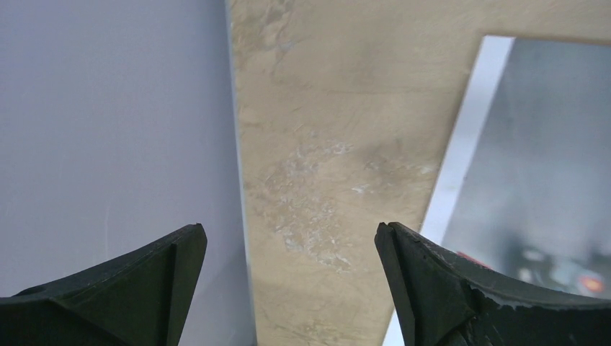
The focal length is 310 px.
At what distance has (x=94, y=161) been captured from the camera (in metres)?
0.24

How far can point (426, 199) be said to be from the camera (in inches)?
8.91

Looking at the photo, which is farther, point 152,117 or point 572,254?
point 152,117

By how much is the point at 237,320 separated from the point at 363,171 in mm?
257

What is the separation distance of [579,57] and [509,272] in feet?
0.44

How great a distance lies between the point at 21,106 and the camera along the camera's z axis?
0.667ft

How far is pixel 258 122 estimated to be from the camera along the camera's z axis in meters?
0.30

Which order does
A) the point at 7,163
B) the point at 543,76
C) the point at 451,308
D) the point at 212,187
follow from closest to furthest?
the point at 451,308, the point at 543,76, the point at 7,163, the point at 212,187

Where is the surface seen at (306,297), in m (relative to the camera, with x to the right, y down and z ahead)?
(-0.004, 0.120, 0.305)

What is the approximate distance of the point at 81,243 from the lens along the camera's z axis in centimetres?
23.7

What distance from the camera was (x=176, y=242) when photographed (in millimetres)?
115

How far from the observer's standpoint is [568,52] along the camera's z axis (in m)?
0.17

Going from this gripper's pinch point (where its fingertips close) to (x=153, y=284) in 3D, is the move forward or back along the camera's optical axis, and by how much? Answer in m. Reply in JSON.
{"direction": "back", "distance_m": 0.050}

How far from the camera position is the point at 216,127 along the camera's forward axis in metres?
0.34

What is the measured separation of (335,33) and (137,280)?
0.22 metres

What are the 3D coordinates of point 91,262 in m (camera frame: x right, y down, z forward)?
(-0.174, 0.068, 0.243)

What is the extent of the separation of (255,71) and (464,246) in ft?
0.76

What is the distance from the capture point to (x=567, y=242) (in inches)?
7.23

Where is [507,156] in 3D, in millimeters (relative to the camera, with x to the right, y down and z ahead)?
(123, -12, 191)

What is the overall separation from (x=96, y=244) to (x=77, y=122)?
0.10m

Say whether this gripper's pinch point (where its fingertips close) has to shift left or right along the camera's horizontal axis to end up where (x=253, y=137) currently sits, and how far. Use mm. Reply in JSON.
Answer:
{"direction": "left", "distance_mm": 48}

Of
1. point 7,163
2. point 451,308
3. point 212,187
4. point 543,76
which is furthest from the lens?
point 212,187

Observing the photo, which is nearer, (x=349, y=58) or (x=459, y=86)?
(x=459, y=86)

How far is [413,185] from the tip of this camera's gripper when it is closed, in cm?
11.9

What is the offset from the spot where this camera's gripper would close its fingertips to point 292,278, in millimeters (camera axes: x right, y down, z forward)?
(-10, 78, 163)

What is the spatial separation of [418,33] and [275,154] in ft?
0.51
